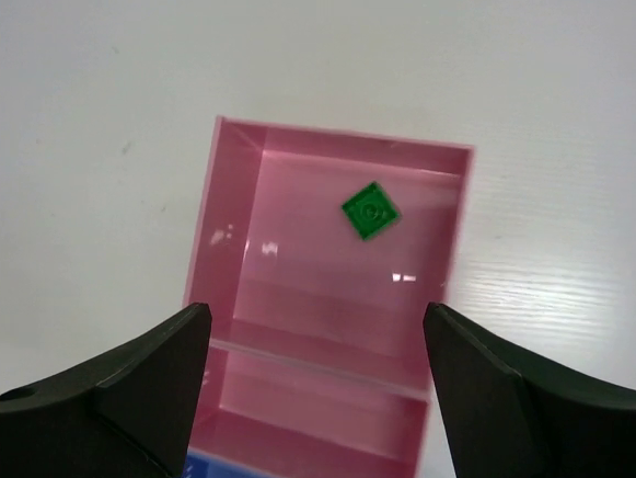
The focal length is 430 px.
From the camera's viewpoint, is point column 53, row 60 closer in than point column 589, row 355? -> No
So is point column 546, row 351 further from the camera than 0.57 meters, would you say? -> No
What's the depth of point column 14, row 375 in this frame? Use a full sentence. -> From where the picture was taken, point column 14, row 375 is about 0.404 meters away.
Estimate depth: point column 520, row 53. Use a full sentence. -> Relative to the camera, point column 520, row 53 sits at a depth of 0.314 meters.
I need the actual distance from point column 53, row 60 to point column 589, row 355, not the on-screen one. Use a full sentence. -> The vector from point column 53, row 60 to point column 589, row 355 has a length of 0.523 meters.
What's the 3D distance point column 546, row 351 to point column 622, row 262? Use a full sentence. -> The actual distance between point column 546, row 351 and point column 622, row 262 is close to 0.079 meters.
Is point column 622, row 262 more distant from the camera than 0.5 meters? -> No
